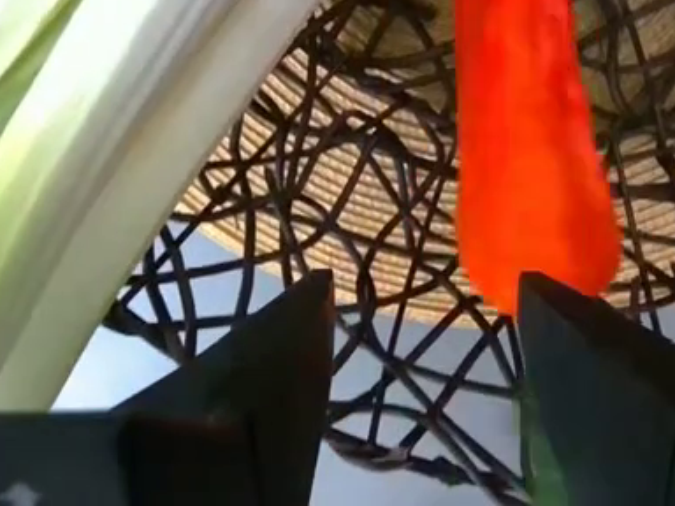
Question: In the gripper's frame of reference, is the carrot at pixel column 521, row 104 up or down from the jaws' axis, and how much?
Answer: For the arm to point straight at the carrot at pixel column 521, row 104, its up/down shift in the end effector's frame is 2.9 centimeters up.

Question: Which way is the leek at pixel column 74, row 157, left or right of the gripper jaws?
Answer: Compared with the jaws, the leek at pixel column 74, row 157 is off to the left.

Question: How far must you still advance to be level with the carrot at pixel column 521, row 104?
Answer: Projected onto the approach axis, the distance from the fingertips to the carrot at pixel column 521, row 104 comes to 4.2 centimeters.

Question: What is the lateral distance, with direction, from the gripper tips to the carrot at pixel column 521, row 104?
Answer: With respect to the gripper tips, the lateral displacement of the carrot at pixel column 521, row 104 is 2.5 centimeters right.

